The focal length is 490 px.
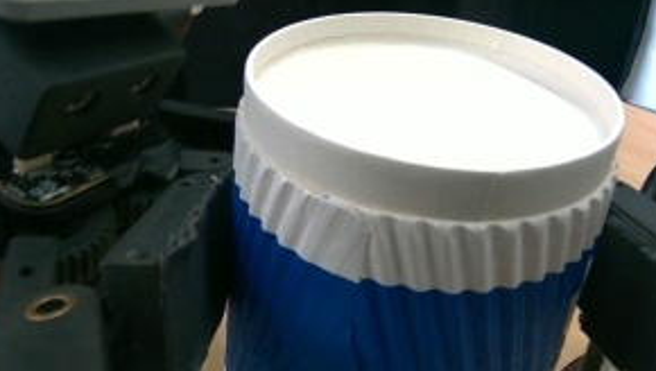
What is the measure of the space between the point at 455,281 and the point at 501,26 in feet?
5.275

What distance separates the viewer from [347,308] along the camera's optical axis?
64 millimetres

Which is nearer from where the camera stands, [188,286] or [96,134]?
[188,286]

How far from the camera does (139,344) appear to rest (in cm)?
6.8

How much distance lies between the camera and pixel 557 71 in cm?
8.3

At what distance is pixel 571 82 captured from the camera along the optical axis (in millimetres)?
80

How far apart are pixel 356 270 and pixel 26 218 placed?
3.62 inches

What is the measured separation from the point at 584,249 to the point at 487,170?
2.6 cm

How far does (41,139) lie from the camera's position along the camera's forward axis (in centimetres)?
11.3

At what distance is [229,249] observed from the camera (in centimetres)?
8.4

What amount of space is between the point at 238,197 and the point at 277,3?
4.027ft

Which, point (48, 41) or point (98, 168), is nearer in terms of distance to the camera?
point (48, 41)

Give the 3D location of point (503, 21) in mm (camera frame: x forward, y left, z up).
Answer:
(1489, -548, 511)

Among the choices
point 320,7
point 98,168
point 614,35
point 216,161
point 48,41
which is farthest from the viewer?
point 614,35

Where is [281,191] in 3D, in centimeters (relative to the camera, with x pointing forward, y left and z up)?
(6.4, 0.6, -0.1)

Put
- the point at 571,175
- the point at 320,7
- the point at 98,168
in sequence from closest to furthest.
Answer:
the point at 571,175 → the point at 98,168 → the point at 320,7

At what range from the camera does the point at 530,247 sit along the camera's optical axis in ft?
0.199

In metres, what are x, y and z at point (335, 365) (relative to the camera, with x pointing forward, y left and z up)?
(0.068, -0.001, -0.025)

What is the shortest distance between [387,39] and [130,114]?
0.244 ft

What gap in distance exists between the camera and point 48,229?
12.1 centimetres

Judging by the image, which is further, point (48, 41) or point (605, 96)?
point (48, 41)

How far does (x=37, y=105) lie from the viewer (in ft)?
0.333
